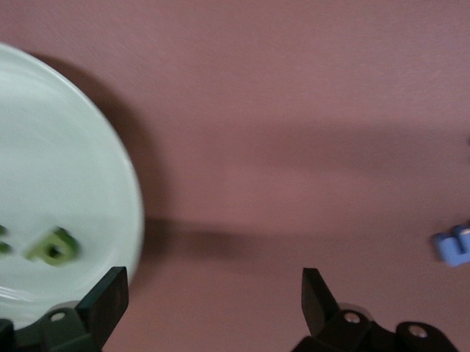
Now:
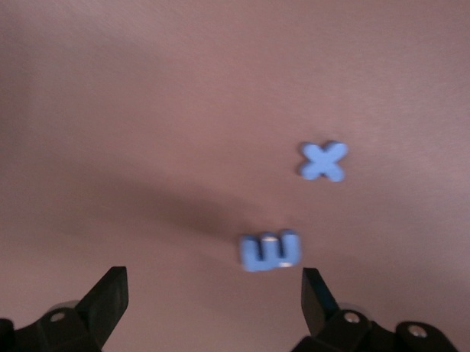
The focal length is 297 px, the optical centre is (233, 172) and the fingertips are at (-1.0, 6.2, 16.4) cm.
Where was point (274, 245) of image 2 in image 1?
out of view
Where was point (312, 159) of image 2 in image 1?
out of view
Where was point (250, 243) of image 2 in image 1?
[448, 241]
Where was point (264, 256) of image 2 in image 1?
[465, 248]
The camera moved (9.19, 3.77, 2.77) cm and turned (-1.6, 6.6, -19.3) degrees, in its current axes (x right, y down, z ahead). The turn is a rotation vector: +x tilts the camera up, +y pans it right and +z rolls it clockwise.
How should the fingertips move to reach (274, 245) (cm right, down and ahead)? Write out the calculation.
Same point in image 1: out of view, so can't triangulate
Estimated depth ≈ 19.2 cm
Right of the camera = (x - centre x) * depth / focal length = (274 - 233) * 19.2 / 297 = 2.7 cm
Down from the camera = (y - centre y) * depth / focal length = (245 - 172) * 19.2 / 297 = 4.7 cm
Offset = (right, down, depth) - fingertips = (2.7, 4.7, 19.2) - (-1.0, 6.2, 16.4) = (3.7, -1.5, 2.8) cm
Is that point where the fingertips would close? no
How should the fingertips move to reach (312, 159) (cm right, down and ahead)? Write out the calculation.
Same point in image 1: out of view, so can't triangulate
Estimated depth ≈ 17.7 cm
Right of the camera = (x - centre x) * depth / focal length = (312 - 233) * 17.7 / 297 = 4.7 cm
Down from the camera = (y - centre y) * depth / focal length = (159 - 172) * 17.7 / 297 = -0.8 cm
Offset = (right, down, depth) - fingertips = (4.7, -0.8, 17.7) - (-1.0, 6.2, 16.4) = (5.7, -7.0, 1.3) cm
Is that point where the fingertips would close? no
